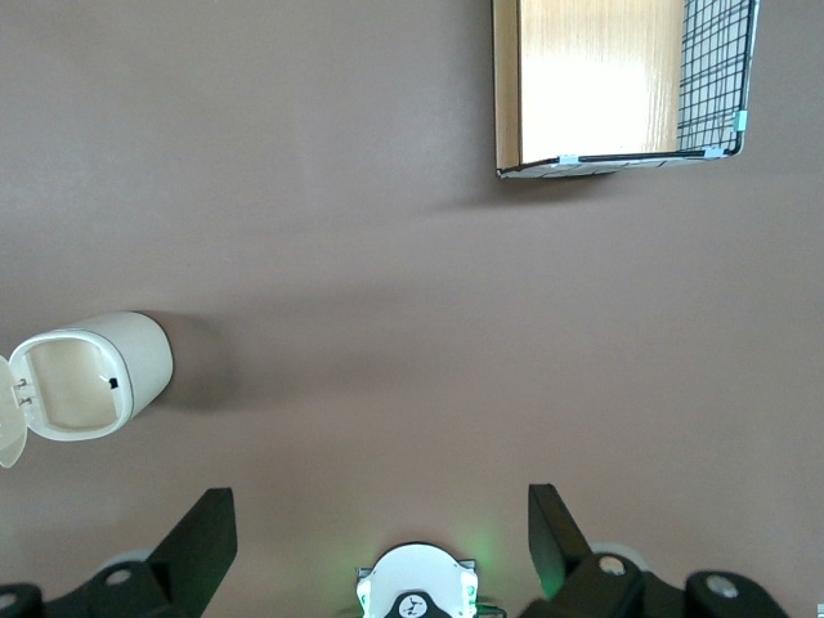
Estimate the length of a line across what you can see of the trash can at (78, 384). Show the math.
Real size ≈ 13.1 cm
Opposite edges: (60, 329), (95, 436)
Size in the image = √((95 - 60)² + (436 - 329)²) = 113 px
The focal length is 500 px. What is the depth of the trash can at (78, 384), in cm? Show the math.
Distance from the camera = focal length × real size / size in the image = 500 × 13.1 / 113 = 58.0 cm
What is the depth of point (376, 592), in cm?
73.2
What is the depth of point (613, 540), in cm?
76.8
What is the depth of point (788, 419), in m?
0.725
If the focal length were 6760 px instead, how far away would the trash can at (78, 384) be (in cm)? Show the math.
Distance from the camera = focal length × real size / size in the image = 6760 × 13.1 / 113 = 783.7 cm
